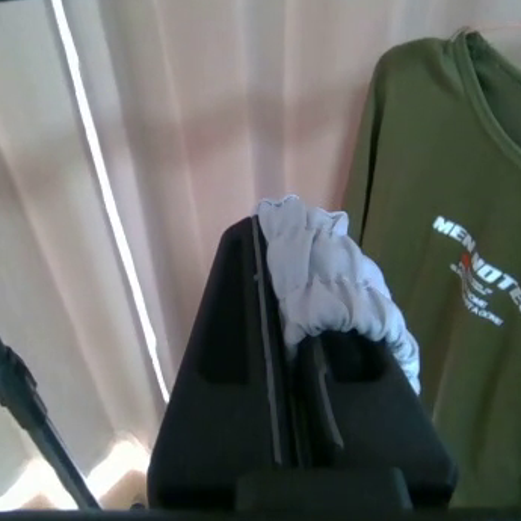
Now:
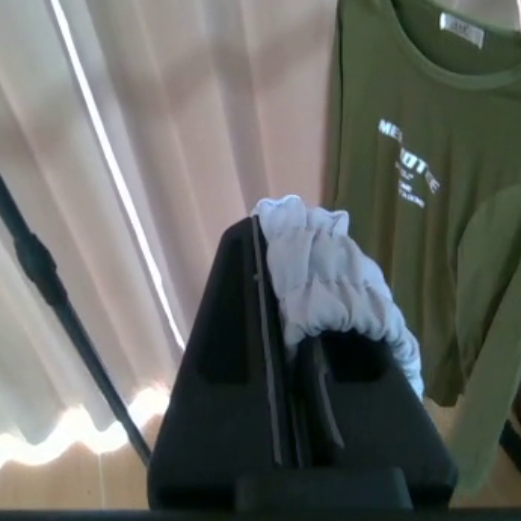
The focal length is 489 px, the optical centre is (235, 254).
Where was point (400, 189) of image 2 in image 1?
[467, 300]
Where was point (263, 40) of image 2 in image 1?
[308, 91]
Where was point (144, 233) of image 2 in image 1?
[141, 291]
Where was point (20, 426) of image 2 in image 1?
out of view
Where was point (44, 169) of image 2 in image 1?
[31, 215]
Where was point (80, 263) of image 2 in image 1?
[63, 315]
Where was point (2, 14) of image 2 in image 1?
out of view
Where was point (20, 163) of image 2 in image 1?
[2, 207]
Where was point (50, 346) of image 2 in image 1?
hidden
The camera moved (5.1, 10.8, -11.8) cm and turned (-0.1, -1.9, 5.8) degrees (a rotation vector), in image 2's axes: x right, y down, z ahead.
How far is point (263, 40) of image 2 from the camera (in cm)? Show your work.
Match in image 1: (308, 91)
Lens distortion: small
With the camera's turn undone = (308, 91) rotated by (0.1, 1.9, -5.8) degrees = (308, 82)
Parallax in x = 308 − 263 = 45 px
Pixels from centre = 308 − 235 = 73 px
Depth = (focal length × move right − pixels from centre × move ahead) / parallax = (489 × 5.1 − 73 × (-11.8)) / 45 = (2493.9 − (-861.4)) / 45 = 3355.3 / 45 = 74.6 cm
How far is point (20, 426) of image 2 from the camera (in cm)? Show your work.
Match in image 1: out of view, so can't triangulate
Depth ≈ 114.4 cm
